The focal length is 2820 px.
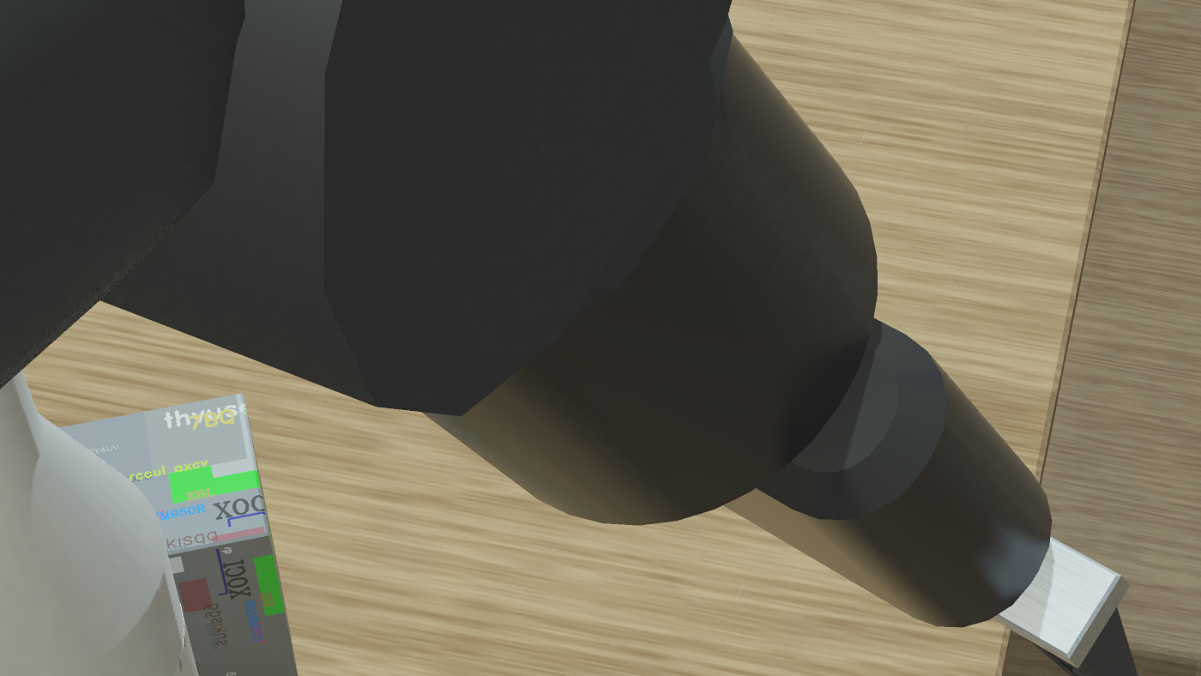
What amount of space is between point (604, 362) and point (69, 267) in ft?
0.442

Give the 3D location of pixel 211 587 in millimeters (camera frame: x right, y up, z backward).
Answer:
(-119, -76, -861)

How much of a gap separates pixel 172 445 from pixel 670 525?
0.605 ft

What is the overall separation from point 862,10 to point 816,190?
2.555ft

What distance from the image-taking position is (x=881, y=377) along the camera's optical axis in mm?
375

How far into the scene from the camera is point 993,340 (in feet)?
3.321

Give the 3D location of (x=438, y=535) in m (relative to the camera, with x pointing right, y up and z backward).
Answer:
(-0.055, -0.068, -0.963)

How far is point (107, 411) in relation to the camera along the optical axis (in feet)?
3.292

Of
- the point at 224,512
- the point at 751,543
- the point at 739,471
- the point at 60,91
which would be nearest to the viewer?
the point at 60,91

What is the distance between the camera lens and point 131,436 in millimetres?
873

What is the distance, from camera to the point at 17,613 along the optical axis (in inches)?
27.44

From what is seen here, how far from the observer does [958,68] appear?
1.102 meters

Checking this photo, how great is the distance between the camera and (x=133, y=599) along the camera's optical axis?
2.350 ft

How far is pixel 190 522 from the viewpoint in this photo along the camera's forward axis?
0.851 metres

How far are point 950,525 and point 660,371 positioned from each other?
0.065 metres

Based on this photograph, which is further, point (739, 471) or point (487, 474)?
point (487, 474)

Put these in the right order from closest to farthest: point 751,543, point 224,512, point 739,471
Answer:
point 739,471 → point 224,512 → point 751,543

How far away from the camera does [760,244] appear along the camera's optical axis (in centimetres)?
34.3

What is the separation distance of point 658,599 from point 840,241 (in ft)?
1.928

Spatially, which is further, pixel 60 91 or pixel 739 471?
pixel 739 471

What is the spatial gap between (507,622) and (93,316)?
20.8 cm

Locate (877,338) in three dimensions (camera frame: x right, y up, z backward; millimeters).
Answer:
(37, 0, -380)
